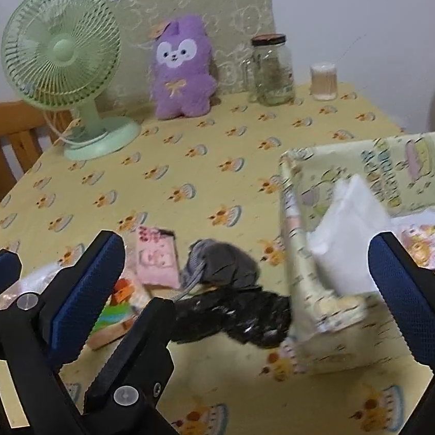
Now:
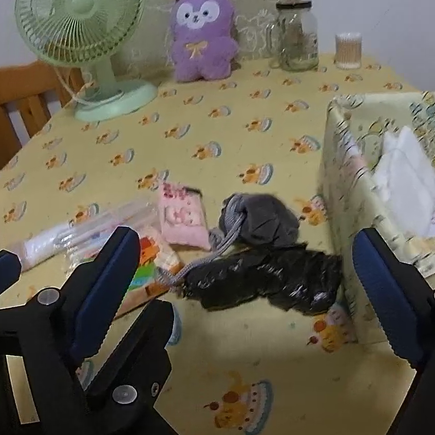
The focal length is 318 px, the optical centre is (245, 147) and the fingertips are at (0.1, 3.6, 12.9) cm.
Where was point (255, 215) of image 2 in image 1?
[213, 261]
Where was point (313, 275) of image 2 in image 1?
[264, 314]
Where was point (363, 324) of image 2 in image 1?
[310, 358]
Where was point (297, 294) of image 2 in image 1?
[250, 330]
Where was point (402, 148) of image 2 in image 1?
[349, 198]
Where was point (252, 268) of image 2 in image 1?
[208, 310]
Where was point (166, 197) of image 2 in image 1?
[141, 241]
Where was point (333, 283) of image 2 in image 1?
[282, 321]
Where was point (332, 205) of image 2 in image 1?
[284, 251]
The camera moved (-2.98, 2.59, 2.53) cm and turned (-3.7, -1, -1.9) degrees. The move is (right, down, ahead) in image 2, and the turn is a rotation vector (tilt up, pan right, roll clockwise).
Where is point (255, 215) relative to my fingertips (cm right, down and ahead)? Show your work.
Same point in image 1: (213, 261)
Lens distortion: small
With the camera's turn undone = (213, 261) rotated by (3.7, 1, 1.9) degrees = (216, 237)
Disparity in x = 216 - 255 = -39 px
Pixels from centre = 216 - 245 = -29 px
Depth = (focal length * move right - pixels from centre * move ahead) / disparity = (318 * (-2.98) - (-29) * 2.53) / (-39) = (-947.64 - (-73.37)) / (-39) = -874.27 / (-39) = 22.4 cm
Right of the camera = (x - centre x) * depth / focal length = (255 - 245) * 22.4 / 318 = 0.7 cm
Down from the camera = (y - centre y) * depth / focal length = (215 - 147) * 22.4 / 318 = 4.8 cm
Offset = (right, down, depth) - fingertips = (0.7, 4.8, 22.4) - (0.1, 3.6, 12.9) = (0.6, 1.2, 9.5) cm
Would the fingertips close on that exact spot? no
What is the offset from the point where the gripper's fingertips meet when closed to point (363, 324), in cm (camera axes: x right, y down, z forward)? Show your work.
Same point in image 1: (310, 358)
Lens distortion: too large to triangulate
Estimated depth ≈ 15.2 cm
Right of the camera ≈ 6.8 cm
Down from the camera ≈ 10.2 cm
Offset = (right, down, depth) - fingertips = (6.8, 10.2, 15.2) - (0.1, 3.6, 12.9) = (6.7, 6.6, 2.3) cm
Would the fingertips close on that exact spot? no
